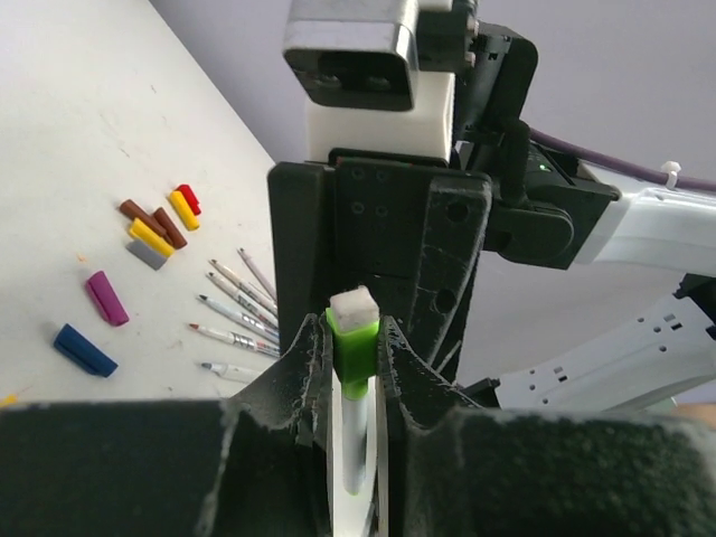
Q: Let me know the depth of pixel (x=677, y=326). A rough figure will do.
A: 37 cm
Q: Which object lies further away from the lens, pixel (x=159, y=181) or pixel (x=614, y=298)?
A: pixel (x=614, y=298)
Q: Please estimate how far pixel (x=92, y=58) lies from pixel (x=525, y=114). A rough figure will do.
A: 54 cm
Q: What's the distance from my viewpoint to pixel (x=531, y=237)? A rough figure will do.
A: 25 cm
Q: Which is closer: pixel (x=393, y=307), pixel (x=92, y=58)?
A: pixel (x=393, y=307)
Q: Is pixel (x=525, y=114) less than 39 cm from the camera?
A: no
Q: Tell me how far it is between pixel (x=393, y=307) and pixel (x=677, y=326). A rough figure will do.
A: 32 cm
